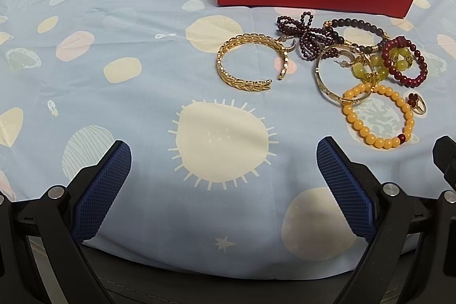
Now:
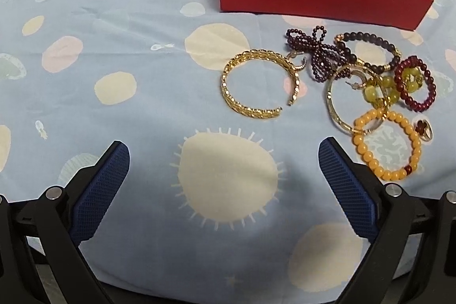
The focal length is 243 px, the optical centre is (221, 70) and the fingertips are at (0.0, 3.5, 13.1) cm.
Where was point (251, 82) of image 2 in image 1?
[244, 61]
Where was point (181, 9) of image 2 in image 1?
[182, 5]
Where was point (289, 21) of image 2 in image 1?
[281, 12]
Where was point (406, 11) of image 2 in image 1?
out of view
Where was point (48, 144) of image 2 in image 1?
[58, 119]
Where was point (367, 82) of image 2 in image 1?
[355, 60]
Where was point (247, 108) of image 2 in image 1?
[239, 80]
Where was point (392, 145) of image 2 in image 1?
[383, 117]
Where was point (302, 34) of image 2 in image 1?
[290, 20]
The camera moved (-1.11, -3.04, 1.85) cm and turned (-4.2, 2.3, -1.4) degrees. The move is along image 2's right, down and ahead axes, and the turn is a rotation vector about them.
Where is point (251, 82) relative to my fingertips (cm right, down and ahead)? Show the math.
In image 1: (244, 61)
Lens distortion: small
With the camera's turn undone = (244, 61) rotated by (4.2, -2.3, 1.4) degrees = (235, 44)
Shift in y = 44 - 82 = -38 px
Pixels from centre = 44 - 70 = -26 px
Depth = (focal length · move down - pixels from centre · move ahead) / shift = (243 · (-3.04) - (-26) · 1.85) / (-38) = (-738.72 - (-48.1)) / (-38) = -690.62 / (-38) = 18.2 cm
Right of the camera = (x - centre x) · depth / focal length = (251 - 221) · 18.2 / 243 = 2.2 cm
Down from the camera = (y - centre y) · depth / focal length = (82 - 70) · 18.2 / 243 = 0.9 cm
Offset = (right, down, depth) - fingertips = (2.2, 0.9, 18.2) - (0.0, 3.5, 13.1) = (2.2, -2.6, 5.1) cm
Between the fingers? no
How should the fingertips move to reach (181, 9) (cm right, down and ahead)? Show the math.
In image 1: (182, 5)
Lens distortion: small
With the camera's turn undone = (182, 5) rotated by (4.2, -2.3, 1.4) degrees = (173, -16)
Shift in y = -16 - 9 = -25 px
Pixels from centre = -16 - 70 = -86 px
Depth = (focal length · move down - pixels from centre · move ahead) / shift = (243 · (-3.04) - (-86) · 1.85) / (-25) = (-738.72 - (-159.1)) / (-25) = -579.62 / (-25) = 23.2 cm
Right of the camera ≈ -4.0 cm
Down from the camera ≈ -6.1 cm
Offset = (right, down, depth) - fingertips = (-4.0, -6.1, 23.2) - (0.0, 3.5, 13.1) = (-4.0, -9.6, 10.1) cm
Between the fingers? no
